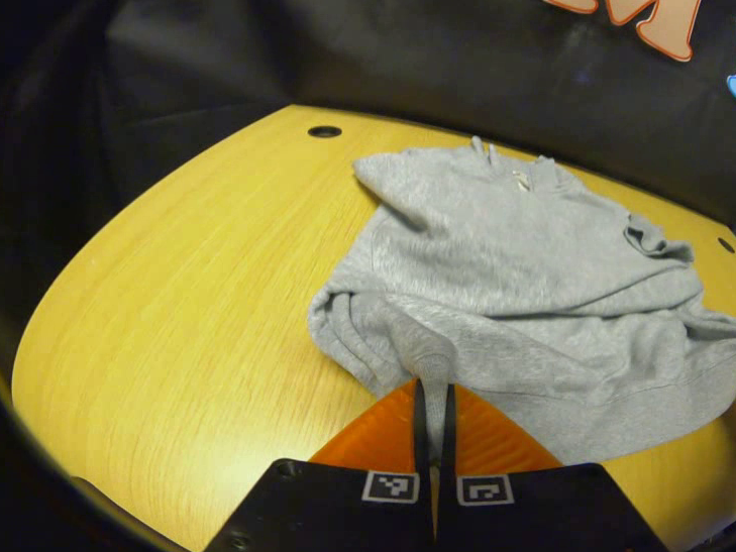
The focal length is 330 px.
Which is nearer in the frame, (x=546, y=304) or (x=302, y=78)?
(x=546, y=304)

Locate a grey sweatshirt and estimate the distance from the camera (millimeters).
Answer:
(502, 289), 220 millimeters

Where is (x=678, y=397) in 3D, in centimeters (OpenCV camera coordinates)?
(22.9, 11.7, 14.5)

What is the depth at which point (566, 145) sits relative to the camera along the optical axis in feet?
1.446

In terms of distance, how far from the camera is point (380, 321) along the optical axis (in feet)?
0.657

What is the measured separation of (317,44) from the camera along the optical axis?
0.417m

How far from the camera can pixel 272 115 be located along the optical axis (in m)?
0.506

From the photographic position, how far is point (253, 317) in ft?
0.728

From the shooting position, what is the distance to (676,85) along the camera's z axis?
261mm

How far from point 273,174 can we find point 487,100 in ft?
1.190

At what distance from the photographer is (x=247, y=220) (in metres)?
0.296

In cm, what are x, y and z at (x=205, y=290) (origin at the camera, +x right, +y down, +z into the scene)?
(-13.1, 1.4, 23.5)

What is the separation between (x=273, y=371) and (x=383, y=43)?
531 mm

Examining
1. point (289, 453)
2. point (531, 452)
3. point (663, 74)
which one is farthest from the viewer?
point (663, 74)

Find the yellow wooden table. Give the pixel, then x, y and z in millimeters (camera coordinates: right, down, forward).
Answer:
[179,319], at (-146, 38, 214)

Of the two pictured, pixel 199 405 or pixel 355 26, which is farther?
pixel 355 26

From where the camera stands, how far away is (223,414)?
0.557 feet

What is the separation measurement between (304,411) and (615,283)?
0.264m

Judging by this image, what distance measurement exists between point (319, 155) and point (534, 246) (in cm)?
29.9
